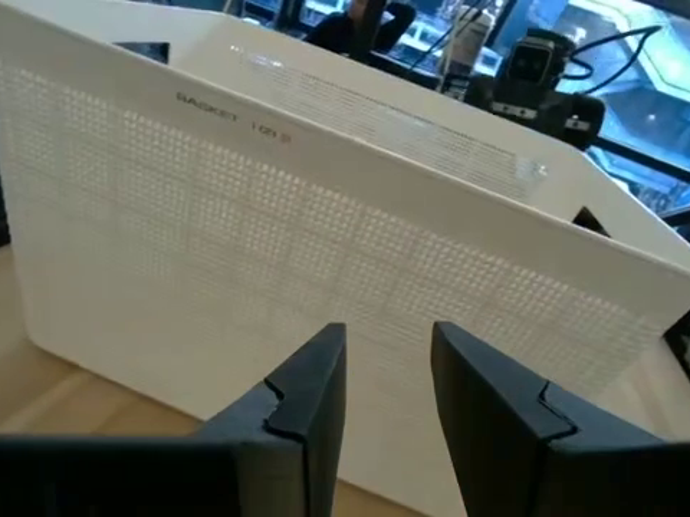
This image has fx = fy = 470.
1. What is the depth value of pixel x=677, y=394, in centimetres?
57.2 cm
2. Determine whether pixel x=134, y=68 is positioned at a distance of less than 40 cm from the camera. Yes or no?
yes
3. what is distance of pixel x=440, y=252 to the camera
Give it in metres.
0.191 m
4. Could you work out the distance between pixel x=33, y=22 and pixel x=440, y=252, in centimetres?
19.4 cm
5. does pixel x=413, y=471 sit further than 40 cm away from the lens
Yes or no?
no
